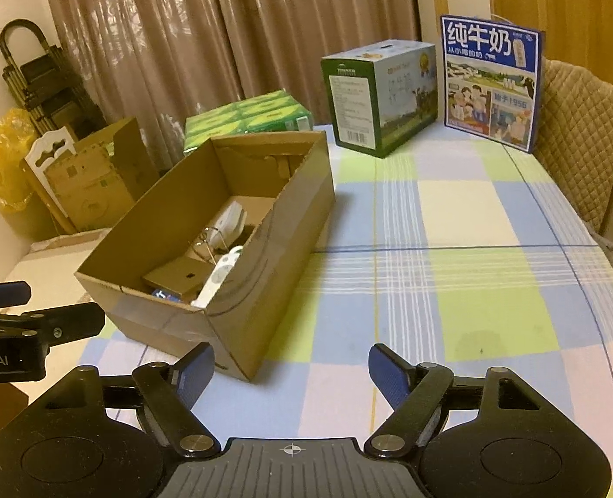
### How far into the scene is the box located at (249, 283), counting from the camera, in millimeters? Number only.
305

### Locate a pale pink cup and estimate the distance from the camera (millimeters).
No pale pink cup in this image.

